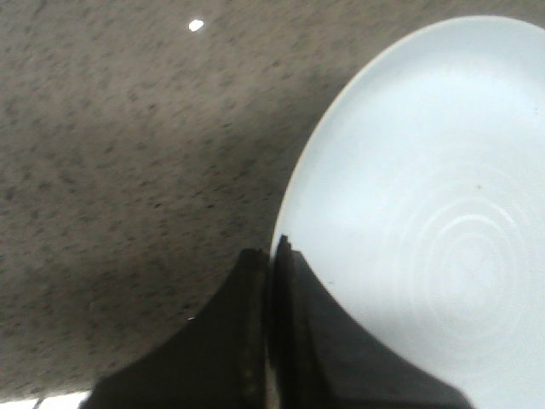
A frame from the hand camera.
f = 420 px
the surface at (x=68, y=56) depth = 20.3 cm
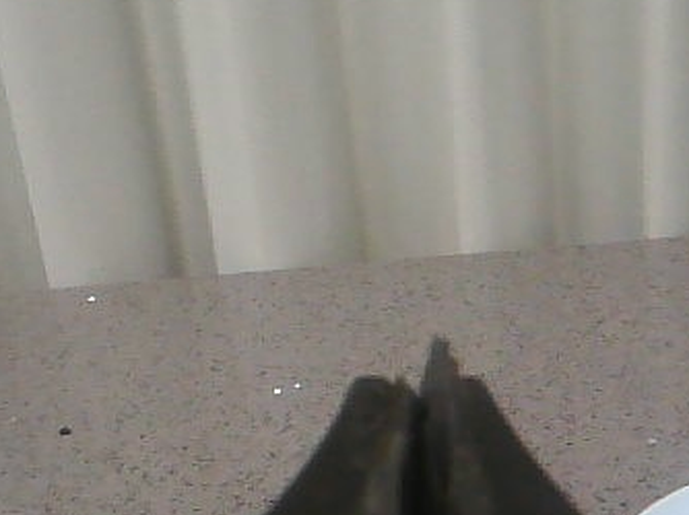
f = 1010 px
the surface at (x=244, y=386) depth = 58.4 cm
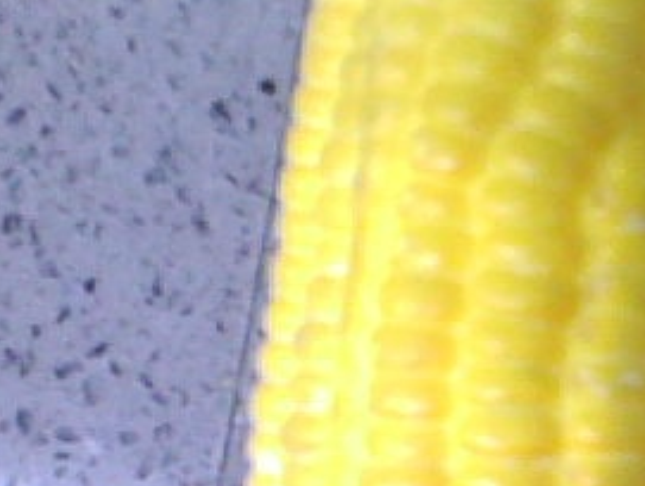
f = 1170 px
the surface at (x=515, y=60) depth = 9.8 cm
